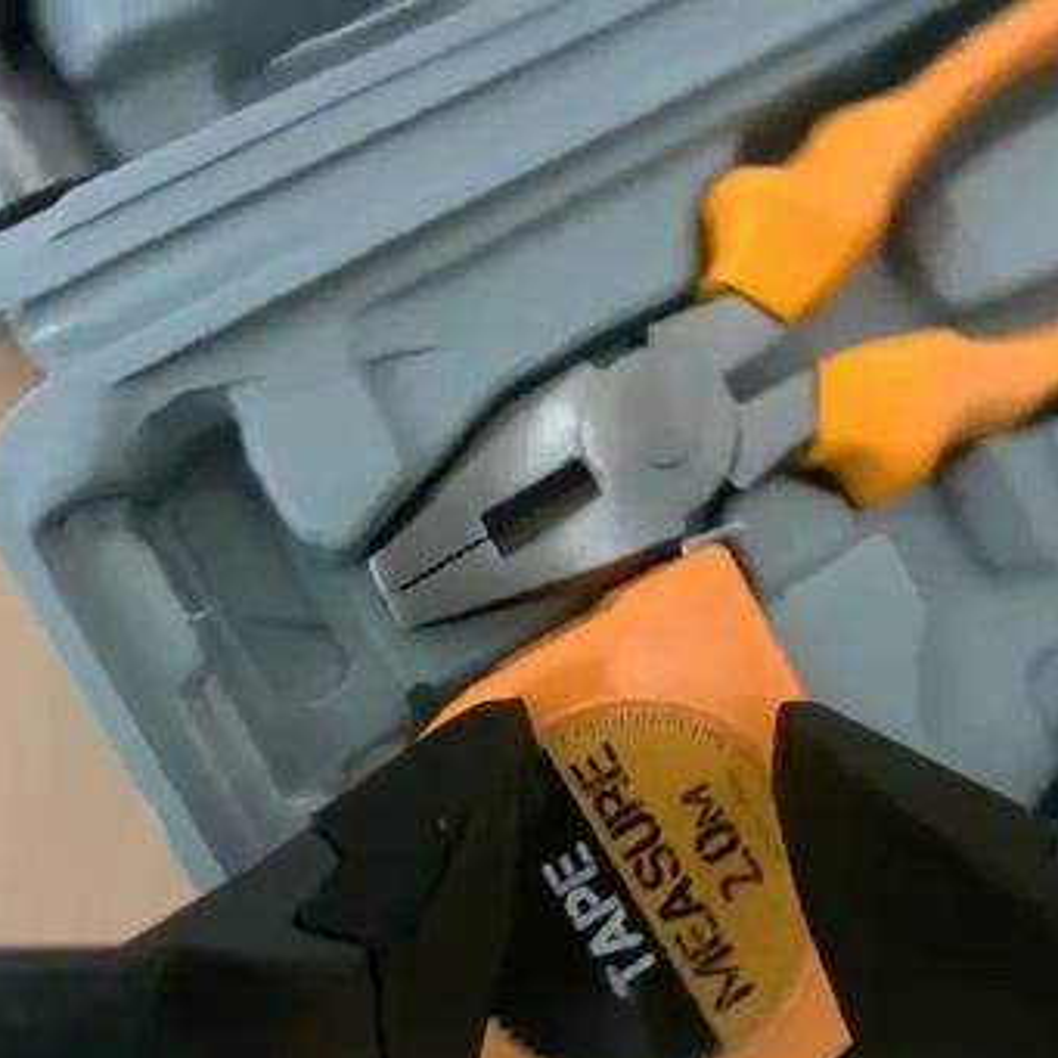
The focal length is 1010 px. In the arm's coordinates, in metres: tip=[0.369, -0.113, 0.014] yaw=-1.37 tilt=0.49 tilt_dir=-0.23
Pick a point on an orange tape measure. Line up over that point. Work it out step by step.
Orange tape measure: pixel (656, 845)
Spot straight below the gripper: (666, 742)
Offset right in the picture ≈ -0.005 m
Offset up in the picture ≈ -0.008 m
Picture right, in the arm's axes = (cos(yaw), sin(yaw)) = (cos(-1.37), sin(-1.37)) = (0.199, -0.980)
Picture up, in the arm's axes = (-sin(yaw), cos(yaw)) = (0.980, 0.199)
Move = offset right × picture right + offset up × picture up = -0.005 × (0.199, -0.980) + (-0.008) × (0.980, 0.199) = (-0.009, 0.003) m
Target = tip + move = (0.369, -0.113) + (-0.009, 0.003) = (0.360, -0.110) m
Distance to move = √((-0.009)² + 0.003²) = 0.009 m
Lined up before the move (within 0.02 m)? 0.009 < 0.02, so yes
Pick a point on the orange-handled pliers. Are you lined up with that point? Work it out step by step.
Orange-handled pliers: pixel (892, 404)
Spot straight below the gripper: (666, 742)
Offset right in the picture ≈ 0.026 m
Offset up in the picture ≈ 0.038 m
Picture right, in the arm's axes = (cos(yaw), sin(yaw)) = (cos(-1.37), sin(-1.37)) = (0.199, -0.980)
Picture up, in the arm's axes = (-sin(yaw), cos(yaw)) = (0.980, 0.199)
Move = offset right × picture right + offset up × picture up = 0.026 × (0.199, -0.980) + 0.038 × (0.980, 0.199) = (0.042, -0.018) m
Target = tip + move = (0.369, -0.113) + (0.042, -0.018) = (0.411, -0.131) m
Distance to move = √(0.042² + (-0.018)²) = 0.046 m
Lined up (within 0.02 m)? 0.046 ≥ 0.02, so no
